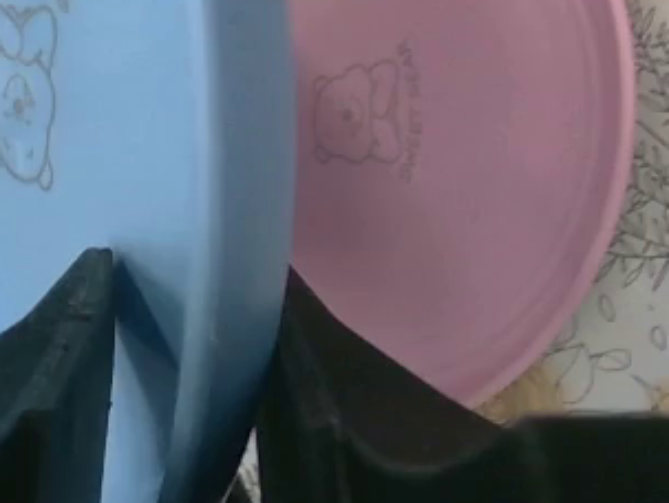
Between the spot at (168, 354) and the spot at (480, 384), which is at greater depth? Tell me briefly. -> It would be the spot at (480, 384).
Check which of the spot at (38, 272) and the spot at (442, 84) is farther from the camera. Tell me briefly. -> The farther one is the spot at (442, 84).
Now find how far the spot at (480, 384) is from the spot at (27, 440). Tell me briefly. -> Close to 7.3 inches.
